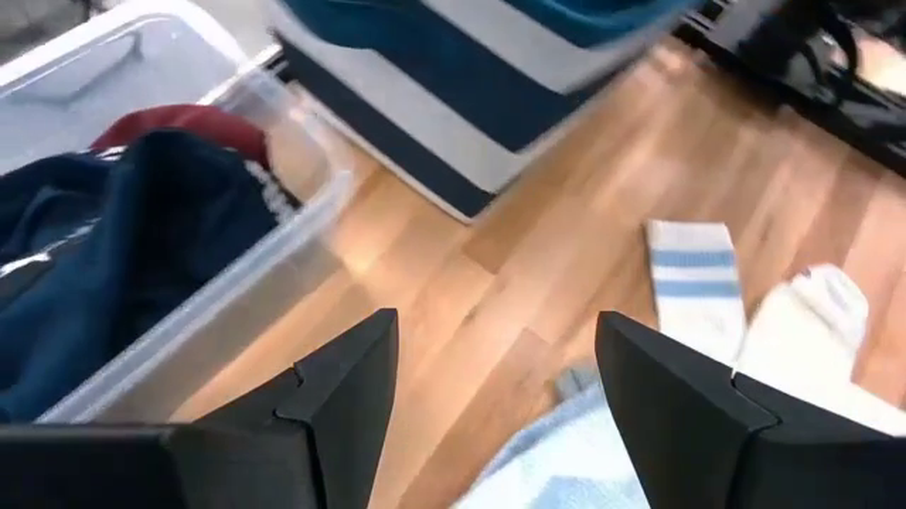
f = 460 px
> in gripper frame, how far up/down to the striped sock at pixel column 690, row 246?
down: 85 millimetres
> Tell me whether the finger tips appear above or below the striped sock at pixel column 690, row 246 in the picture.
below
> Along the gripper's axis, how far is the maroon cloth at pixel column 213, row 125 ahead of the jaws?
216 millimetres
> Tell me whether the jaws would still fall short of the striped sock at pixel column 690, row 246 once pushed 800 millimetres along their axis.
no
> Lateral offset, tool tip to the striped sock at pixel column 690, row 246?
right: 216 millimetres
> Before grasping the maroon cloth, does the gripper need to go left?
yes
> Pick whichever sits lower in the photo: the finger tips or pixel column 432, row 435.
pixel column 432, row 435
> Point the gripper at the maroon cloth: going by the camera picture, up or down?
up
